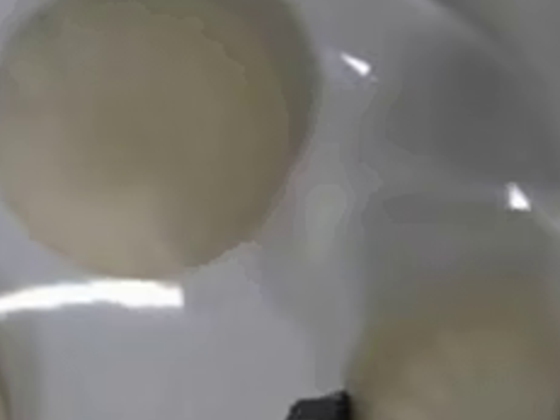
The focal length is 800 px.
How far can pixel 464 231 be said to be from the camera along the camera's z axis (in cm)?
26.3

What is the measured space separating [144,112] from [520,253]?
5.12 inches

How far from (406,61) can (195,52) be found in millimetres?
68

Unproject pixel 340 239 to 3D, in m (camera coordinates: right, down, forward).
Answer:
(0.021, 0.010, 0.266)

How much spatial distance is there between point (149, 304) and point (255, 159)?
0.07 m

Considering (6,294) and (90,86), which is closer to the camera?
(90,86)

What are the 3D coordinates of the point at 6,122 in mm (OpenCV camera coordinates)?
(-74, -24, 237)

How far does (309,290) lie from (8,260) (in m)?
0.10

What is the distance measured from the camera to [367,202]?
26.3cm

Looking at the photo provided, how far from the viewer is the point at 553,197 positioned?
261mm

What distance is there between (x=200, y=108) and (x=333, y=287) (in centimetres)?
8.2

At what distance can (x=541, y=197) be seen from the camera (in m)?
0.26

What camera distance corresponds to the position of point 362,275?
0.27 metres

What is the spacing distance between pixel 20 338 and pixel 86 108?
3.39 inches

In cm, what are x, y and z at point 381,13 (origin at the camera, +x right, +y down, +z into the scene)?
(3.3, -6.2, 25.2)

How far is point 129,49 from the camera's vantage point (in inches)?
9.05

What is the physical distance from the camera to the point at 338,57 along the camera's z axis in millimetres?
254

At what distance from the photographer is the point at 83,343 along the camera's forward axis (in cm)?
27.3

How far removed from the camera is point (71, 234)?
0.24m
